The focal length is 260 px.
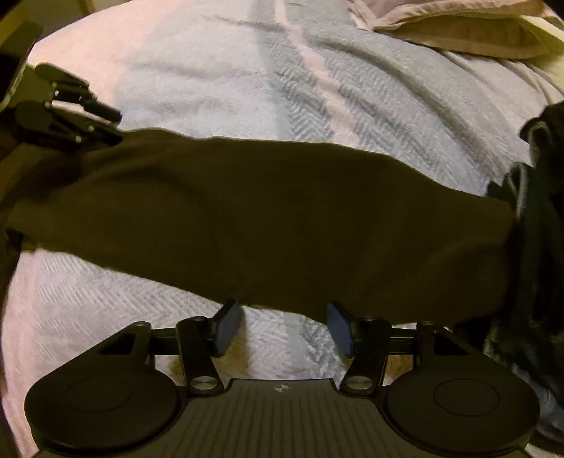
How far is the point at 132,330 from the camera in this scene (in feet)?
0.25

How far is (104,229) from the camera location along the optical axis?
0.558 feet

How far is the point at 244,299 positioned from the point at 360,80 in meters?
0.28

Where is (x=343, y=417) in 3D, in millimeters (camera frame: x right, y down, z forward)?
(14, 34, 44)

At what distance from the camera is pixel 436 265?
0.441 ft

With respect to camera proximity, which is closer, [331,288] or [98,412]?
[98,412]

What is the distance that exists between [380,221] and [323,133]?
0.361ft

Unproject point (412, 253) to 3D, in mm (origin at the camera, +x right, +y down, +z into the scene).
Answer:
(80, 4, 140)

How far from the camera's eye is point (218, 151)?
0.19 metres

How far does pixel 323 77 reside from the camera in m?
0.26

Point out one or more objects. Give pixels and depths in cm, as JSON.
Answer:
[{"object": "dark brown garment", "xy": [267, 218], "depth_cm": 17.2}, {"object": "grey herringbone blanket", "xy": [197, 81], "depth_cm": 26.1}]

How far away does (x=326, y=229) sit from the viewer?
0.15m

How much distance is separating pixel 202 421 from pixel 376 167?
0.17 metres

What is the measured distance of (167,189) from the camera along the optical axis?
0.584 ft

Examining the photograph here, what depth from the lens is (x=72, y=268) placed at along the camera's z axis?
0.551 feet

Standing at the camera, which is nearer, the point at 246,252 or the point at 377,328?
the point at 377,328

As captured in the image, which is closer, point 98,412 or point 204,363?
point 98,412

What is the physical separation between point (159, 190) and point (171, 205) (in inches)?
0.63
